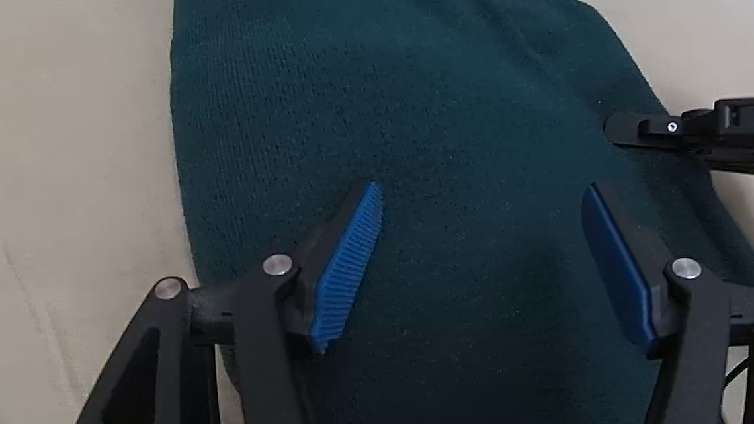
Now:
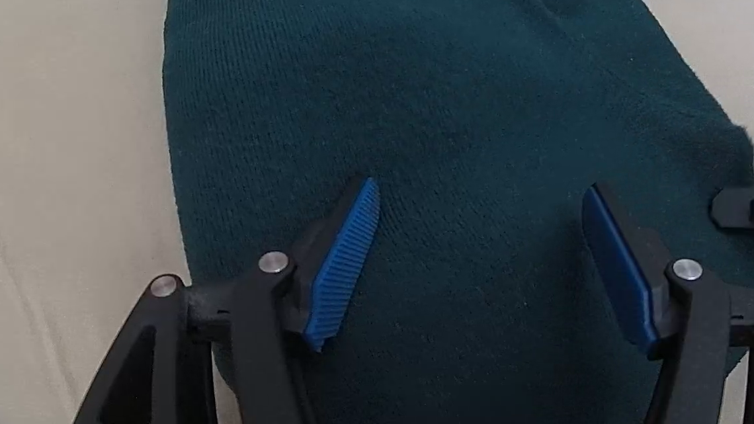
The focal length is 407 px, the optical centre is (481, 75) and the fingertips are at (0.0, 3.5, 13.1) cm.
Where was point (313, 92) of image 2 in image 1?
[320, 107]
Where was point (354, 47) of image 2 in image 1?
[359, 68]
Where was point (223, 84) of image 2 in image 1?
[235, 99]
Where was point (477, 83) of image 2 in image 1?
[470, 106]
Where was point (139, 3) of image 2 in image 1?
[144, 19]
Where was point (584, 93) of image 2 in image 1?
[565, 122]
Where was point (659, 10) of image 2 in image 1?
[634, 47]
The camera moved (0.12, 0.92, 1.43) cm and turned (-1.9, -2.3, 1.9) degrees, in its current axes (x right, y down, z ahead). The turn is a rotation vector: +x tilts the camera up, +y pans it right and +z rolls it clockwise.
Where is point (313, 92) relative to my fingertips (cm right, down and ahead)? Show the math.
Match in image 1: (320, 107)
Lens distortion: too large to triangulate
Depth ≈ 13.2 cm
Right of the camera ≈ -5.8 cm
Down from the camera ≈ 0.6 cm
From the fingertips = (right, down, depth) − fingertips = (-5.8, 0.6, 13.2) − (0.0, 3.5, 13.1) = (-5.8, -2.9, 0.1) cm
Between the fingers? no
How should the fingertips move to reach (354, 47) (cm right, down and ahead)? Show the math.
Match in image 1: (359, 68)
Lens distortion: too large to triangulate
Depth ≈ 14.4 cm
Right of the camera = (x − centre x) × depth / focal length = (354 − 481) × 14.4 / 407 = -4.5 cm
Down from the camera = (y − centre y) × depth / focal length = (47 − 75) × 14.4 / 407 = -1.0 cm
From the fingertips = (right, down, depth) − fingertips = (-4.5, -1.0, 14.4) − (0.0, 3.5, 13.1) = (-4.5, -4.5, 1.3) cm
Between the fingers? no
